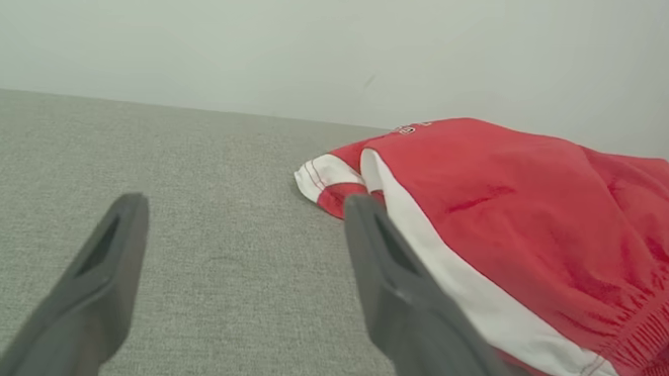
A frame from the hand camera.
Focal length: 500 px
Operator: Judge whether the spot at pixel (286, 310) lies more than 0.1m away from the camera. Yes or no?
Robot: yes
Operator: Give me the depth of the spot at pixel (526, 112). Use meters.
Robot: 0.760m, roughly.
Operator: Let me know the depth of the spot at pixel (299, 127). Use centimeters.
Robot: The camera is 45.7cm from the spot at pixel (299, 127).
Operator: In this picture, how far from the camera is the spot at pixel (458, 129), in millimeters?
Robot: It's roughly 344mm from the lens.
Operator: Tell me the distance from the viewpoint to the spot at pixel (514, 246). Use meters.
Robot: It's 0.265m away.
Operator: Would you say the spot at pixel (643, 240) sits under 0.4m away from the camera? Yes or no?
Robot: yes
